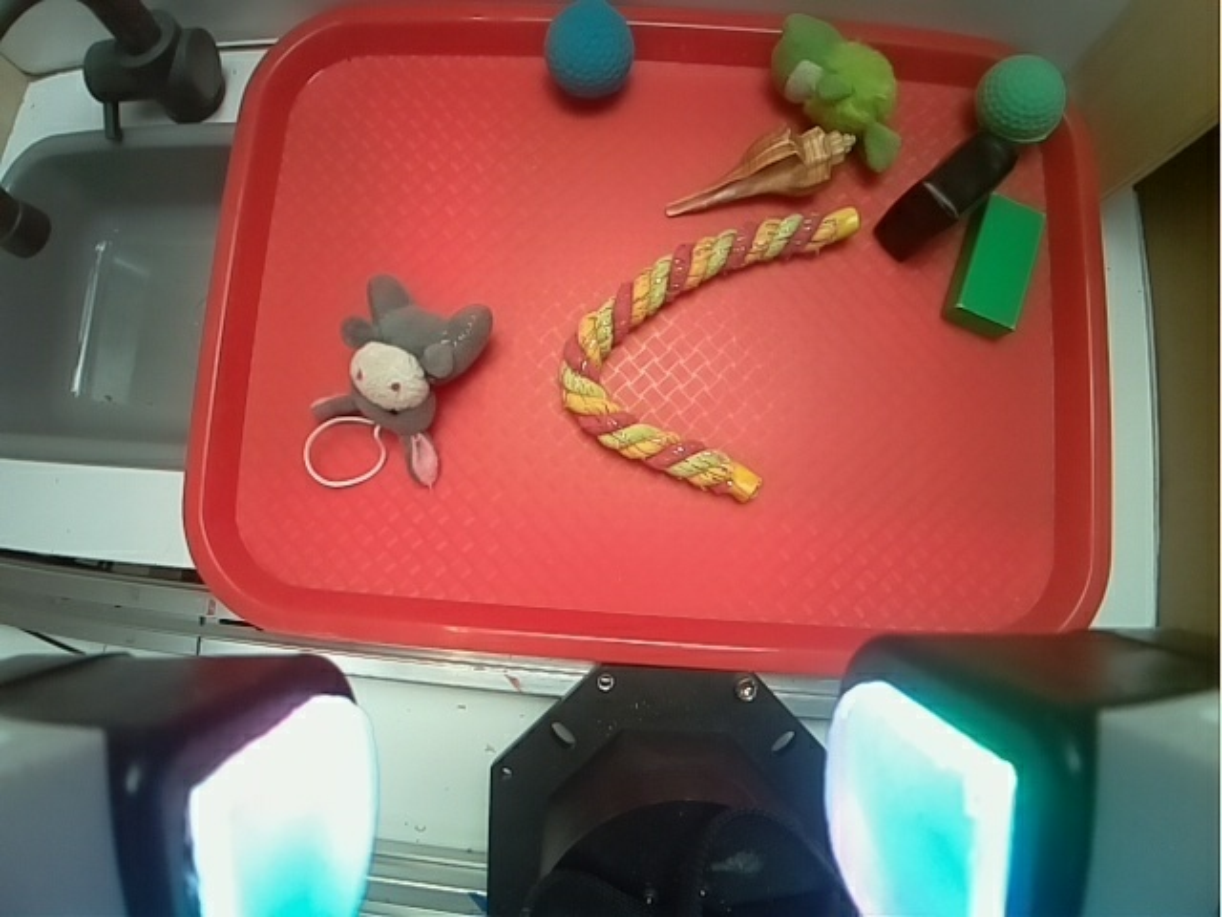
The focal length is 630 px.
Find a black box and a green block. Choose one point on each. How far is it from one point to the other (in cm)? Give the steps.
Black box: at (944, 193), depth ~ 24.9 cm
Green block: at (993, 266), depth ~ 27.3 cm
Difference in the image plane ~ 4.3 cm
Depth difference = 27.3 - 24.9 = 2.4 cm
Distance = sqrt(difference in the image plane**2 + depth difference**2) = sqrt(4.3**2 + 2.4**2) = 4.9 cm
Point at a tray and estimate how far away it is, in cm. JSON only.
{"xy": [631, 619], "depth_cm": 27.1}
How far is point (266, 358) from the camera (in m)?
0.292
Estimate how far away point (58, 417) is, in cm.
30.4
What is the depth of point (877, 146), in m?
0.275
